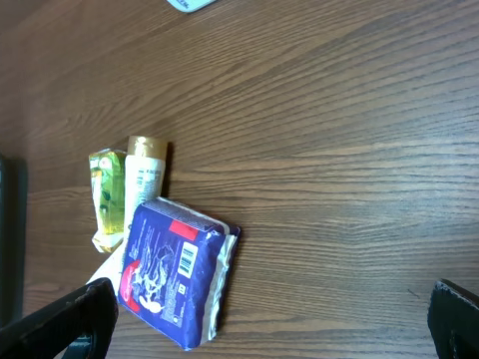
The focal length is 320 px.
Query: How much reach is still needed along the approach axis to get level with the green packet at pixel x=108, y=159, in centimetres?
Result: 32.3
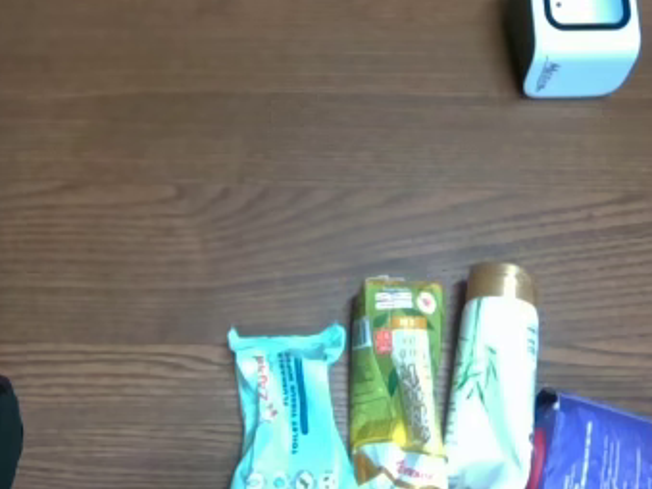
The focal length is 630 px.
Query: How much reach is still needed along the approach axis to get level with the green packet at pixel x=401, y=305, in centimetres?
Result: 25.6
